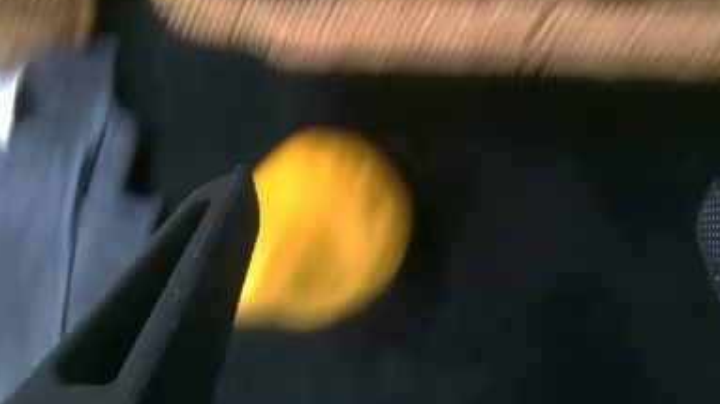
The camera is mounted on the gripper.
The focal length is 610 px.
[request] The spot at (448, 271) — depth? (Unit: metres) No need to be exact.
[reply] 0.26 metres
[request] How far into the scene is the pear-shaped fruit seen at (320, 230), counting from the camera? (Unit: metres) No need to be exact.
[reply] 0.22 metres
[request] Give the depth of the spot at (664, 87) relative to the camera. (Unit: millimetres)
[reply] 225 millimetres
